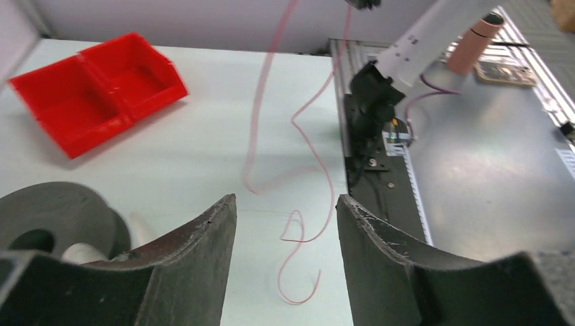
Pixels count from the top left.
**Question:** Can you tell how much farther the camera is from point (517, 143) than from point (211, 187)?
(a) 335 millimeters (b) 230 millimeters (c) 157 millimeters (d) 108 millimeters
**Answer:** d

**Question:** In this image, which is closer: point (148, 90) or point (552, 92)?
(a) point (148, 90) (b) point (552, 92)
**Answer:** a

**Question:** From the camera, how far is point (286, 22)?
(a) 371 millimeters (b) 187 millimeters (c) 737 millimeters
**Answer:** c

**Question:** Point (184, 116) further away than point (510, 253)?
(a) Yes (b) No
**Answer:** a

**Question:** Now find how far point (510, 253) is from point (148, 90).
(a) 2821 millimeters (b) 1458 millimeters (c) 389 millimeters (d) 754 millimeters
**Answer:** d

